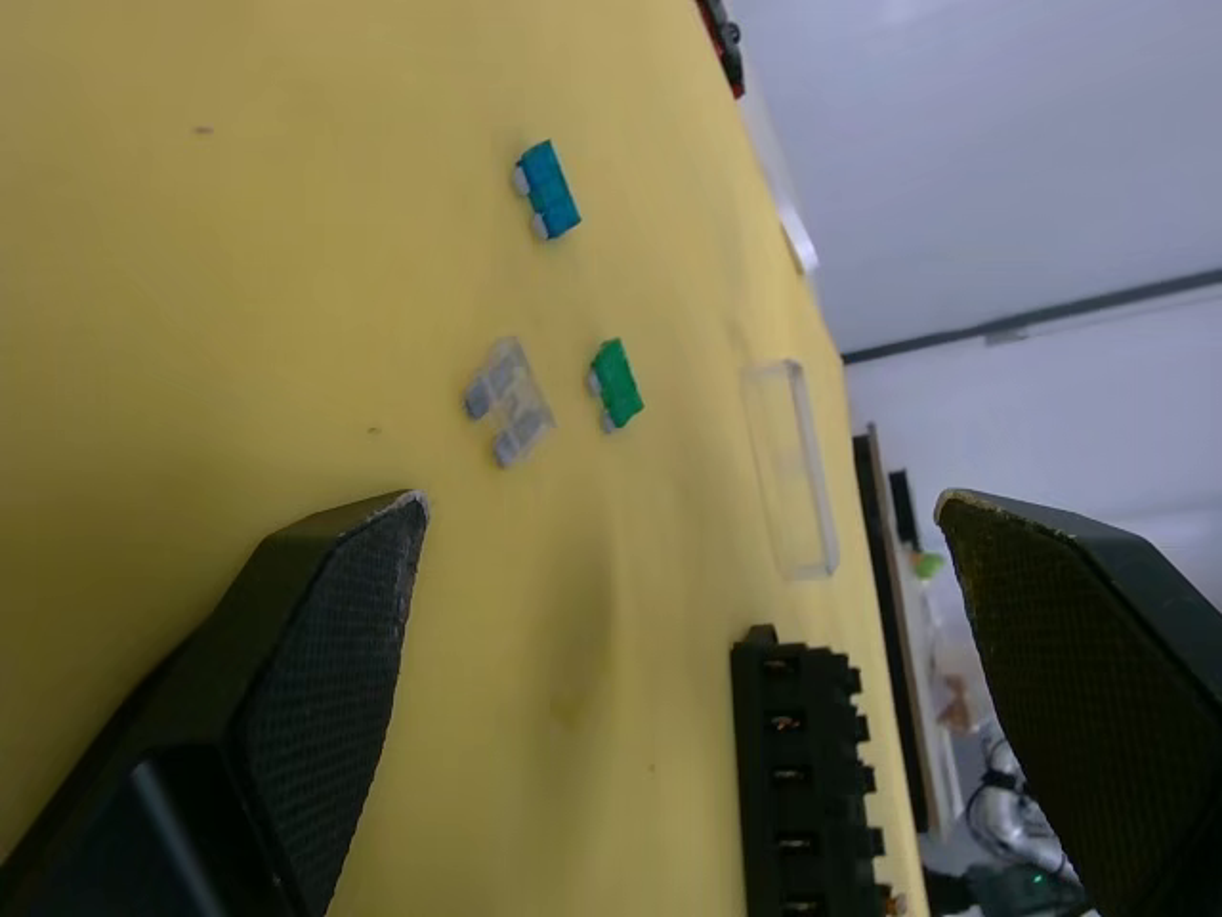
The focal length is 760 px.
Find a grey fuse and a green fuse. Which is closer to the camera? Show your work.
Grey fuse: pixel (506, 405), depth ≈ 12.9 cm
Green fuse: pixel (617, 381), depth ≈ 17.3 cm
Depths: 12.9 < 17.3
Closer to the camera: grey fuse
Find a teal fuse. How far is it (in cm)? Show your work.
Position in the image: (547, 190)
Opposite edges: (529, 148), (561, 236)
Size in the image = √((561 − 529)² + (236 − 148)²) = 94 px
Actual size ≈ 1.9 cm
Distance = focal length × actual size / size in the image = 760 × 1.9 / 94 = 15.4 cm
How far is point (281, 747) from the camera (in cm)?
5.9
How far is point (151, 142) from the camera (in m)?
0.075
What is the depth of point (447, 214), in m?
0.126
